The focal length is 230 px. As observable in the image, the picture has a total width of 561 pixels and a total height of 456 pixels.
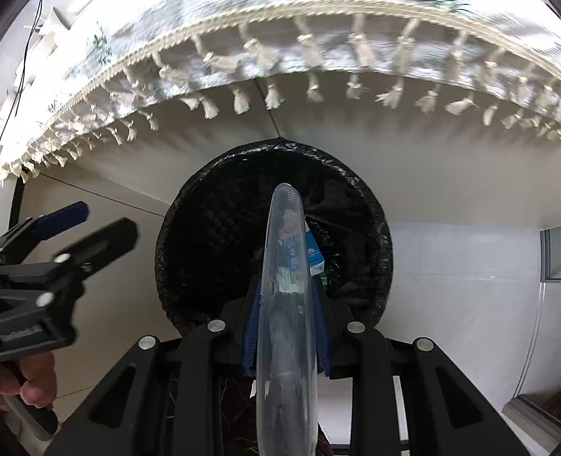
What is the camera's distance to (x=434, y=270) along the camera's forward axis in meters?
0.727

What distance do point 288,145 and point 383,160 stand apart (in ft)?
0.444

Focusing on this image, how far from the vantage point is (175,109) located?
200mm

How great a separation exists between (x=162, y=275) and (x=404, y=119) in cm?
33.4

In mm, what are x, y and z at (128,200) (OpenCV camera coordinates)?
(-396, -69, 498)

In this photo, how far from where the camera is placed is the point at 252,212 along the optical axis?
15.72 inches

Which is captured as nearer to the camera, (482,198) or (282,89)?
(282,89)

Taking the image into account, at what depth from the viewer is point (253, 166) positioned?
0.288m

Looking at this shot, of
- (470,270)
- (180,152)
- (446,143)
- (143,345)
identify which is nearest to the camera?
(143,345)

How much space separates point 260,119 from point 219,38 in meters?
0.136

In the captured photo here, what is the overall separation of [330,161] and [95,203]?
0.502m

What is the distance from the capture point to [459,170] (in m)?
0.260

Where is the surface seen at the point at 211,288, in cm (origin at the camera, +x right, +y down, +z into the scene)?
(-10.1, 8.8, 31.7)

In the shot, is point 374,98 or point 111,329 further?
point 111,329

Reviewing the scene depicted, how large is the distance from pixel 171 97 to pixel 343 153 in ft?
0.710

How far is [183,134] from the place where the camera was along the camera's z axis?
257 millimetres

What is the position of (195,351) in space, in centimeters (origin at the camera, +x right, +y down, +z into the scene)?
(-2.8, 3.9, 6.2)

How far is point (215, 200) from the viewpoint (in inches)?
12.54

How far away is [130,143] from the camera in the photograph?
271 mm

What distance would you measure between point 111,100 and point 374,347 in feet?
0.782

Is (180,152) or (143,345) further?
(180,152)

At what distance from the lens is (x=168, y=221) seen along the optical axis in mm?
272

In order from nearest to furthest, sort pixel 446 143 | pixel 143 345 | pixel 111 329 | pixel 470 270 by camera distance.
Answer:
pixel 143 345 → pixel 446 143 → pixel 111 329 → pixel 470 270
